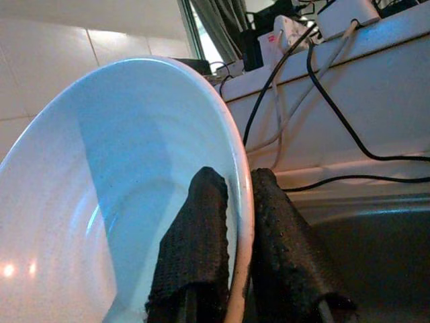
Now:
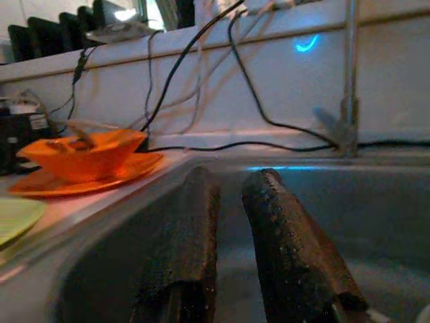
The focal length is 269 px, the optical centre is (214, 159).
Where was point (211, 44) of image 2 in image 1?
[286, 78]
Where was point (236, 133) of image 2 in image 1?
[328, 168]
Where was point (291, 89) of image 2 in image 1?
[391, 110]
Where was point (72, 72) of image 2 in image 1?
hidden
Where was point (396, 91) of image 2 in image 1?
out of view
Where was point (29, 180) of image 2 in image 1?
hidden
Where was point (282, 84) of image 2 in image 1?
[377, 107]
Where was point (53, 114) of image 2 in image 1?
hidden
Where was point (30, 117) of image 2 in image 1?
hidden
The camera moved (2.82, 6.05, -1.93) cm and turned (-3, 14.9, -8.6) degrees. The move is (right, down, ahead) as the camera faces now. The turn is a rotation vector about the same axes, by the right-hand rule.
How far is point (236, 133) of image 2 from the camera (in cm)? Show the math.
Same point in image 1: (328, 168)
Lens distortion: small
Without the rotation = (328, 168) rotated by (3, -14.9, 8.6) degrees = (251, 164)
Parallax in y = 164 - 133 = 31 px
Pixels from centre = 164 - 159 = 5 px
Depth = (focal length * move down - pixels from centre * move ahead) / parallax = (269 * 6.05 - 5 * (-1.93)) / 31 = (1627.45 - (-9.65)) / 31 = 1637.1 / 31 = 52.8 cm
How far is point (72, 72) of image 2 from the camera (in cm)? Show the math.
Same point in image 1: hidden, so can't triangulate
Depth: about 64.9 cm
